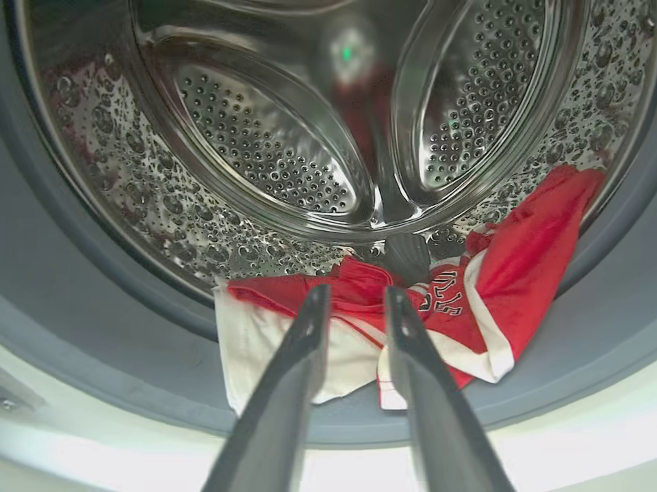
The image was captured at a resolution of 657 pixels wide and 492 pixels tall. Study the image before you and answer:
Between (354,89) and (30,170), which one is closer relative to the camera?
(30,170)

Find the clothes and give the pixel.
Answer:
(526,233)

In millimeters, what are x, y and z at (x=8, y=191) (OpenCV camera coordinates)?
(-132, -22, 147)

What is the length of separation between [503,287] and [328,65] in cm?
33.0

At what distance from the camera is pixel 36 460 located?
0.193 metres

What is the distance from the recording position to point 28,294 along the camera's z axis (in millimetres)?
148

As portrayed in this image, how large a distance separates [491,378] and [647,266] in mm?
98

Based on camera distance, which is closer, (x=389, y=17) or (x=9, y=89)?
(x=9, y=89)

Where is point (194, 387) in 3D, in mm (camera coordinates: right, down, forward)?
(-74, 79, 189)

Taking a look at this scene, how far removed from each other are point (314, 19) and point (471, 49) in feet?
0.599

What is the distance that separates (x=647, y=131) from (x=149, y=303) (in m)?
0.282

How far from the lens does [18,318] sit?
0.466 feet

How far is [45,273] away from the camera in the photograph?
0.157 meters

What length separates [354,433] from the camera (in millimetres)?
194

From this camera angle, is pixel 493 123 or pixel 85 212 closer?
pixel 85 212

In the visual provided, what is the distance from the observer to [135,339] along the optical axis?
0.598ft

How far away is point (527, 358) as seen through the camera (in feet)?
0.580

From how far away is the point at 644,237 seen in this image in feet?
0.468
